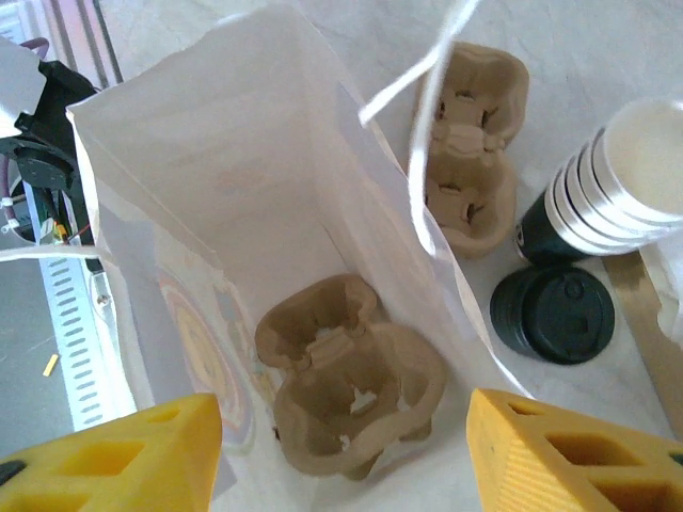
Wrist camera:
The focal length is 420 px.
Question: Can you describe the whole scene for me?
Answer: An open white bag with twisted white handles stands on a pale surface, with a brown two-cup carrier inside it. To its right are another brown carrier, a stack of paper cups and some black lids. Yellow gripper fingers show at the bottom, and there are cables and a slotted metal strip on the left.

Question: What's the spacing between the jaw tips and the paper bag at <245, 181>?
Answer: 9.6 in

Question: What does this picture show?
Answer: A yellow two-fingered gripper is over an open white paper bag with a brown cup carrier inside, next to another carrier, stacked paper cups and black lids on a pale surface.

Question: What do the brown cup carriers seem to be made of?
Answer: They seem to be made of molded paper pulp.

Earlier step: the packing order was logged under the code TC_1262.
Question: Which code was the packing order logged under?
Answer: The packing order was logged under TC_1262.

